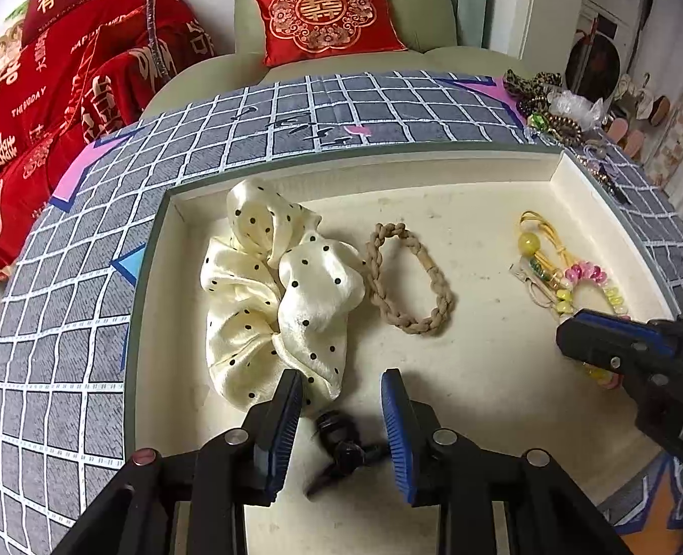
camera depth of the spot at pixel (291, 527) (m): 0.094
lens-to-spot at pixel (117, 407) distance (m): 0.124
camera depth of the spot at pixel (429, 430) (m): 0.079
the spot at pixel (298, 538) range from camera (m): 0.091
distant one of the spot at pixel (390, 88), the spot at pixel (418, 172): spot at pixel (390, 88)
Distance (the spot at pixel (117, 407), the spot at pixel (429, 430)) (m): 0.154
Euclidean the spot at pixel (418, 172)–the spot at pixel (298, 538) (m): 0.209
